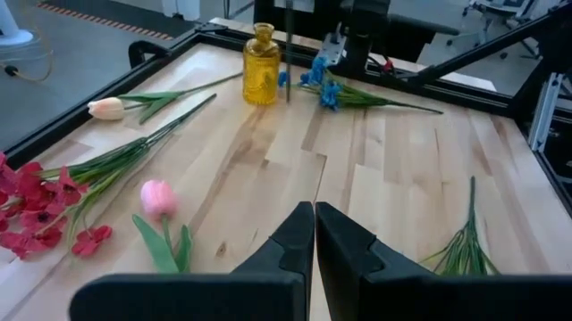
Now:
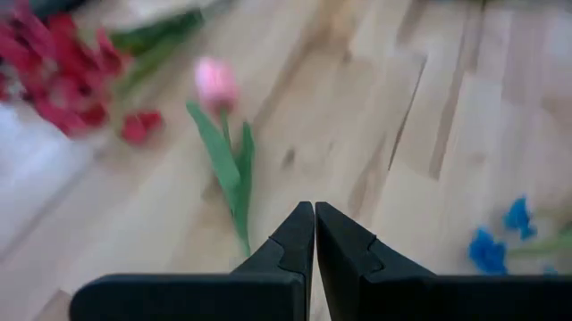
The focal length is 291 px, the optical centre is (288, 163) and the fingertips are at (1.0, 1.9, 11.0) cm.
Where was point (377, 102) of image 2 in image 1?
[290, 196]
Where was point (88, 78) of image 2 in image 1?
[48, 209]
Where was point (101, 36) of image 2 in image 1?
[62, 172]
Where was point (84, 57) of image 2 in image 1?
[45, 192]
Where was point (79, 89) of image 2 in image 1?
[39, 218]
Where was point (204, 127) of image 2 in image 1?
[147, 234]
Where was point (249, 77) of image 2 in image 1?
[186, 187]
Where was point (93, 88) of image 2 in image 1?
[52, 216]
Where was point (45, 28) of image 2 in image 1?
[11, 170]
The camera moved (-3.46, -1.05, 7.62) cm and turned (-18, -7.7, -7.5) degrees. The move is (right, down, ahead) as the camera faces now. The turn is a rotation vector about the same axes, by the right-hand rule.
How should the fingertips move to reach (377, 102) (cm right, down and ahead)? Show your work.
Match in image 1: (290, 196)
Lens distortion: small
With the camera's turn undone = (290, 196) rotated by (18, 7.7, 7.5) degrees = (332, 106)
Parallax in x = 332 - 377 = -45 px
Pixels from centre = 332 - 288 = 44 px
Depth = (focal length · move right - pixels from centre · move ahead) / parallax = (291 · (-3.46) - 44 · 7.62) / (-45) = (-1006.86 - 335.28) / (-45) = -1342.14 / (-45) = 29.8 cm
Right of the camera = (x - centre x) · depth / focal length = (377 - 288) · 29.8 / 291 = 9.1 cm
Down from the camera = (y - centre y) · depth / focal length = (102 - 163) · 29.8 / 291 = -6.2 cm
From the fingertips = (right, down, depth) - fingertips = (9.1, -6.2, 29.8) - (1.0, 1.9, 11.0) = (8.1, -8.1, 18.8) cm
Between the fingers? no
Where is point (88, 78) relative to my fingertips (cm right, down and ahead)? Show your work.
Match in image 1: (48, 209)
Lens distortion: small, but there's too little parallax to triangulate reliably
Depth by eye ≈ 23.8 cm
Right of the camera ≈ -16.6 cm
Down from the camera ≈ -7.0 cm
From the fingertips = (right, down, depth) - fingertips = (-16.6, -7.0, 23.8) - (1.0, 1.9, 11.0) = (-17.6, -8.9, 12.8) cm
Between the fingers? no
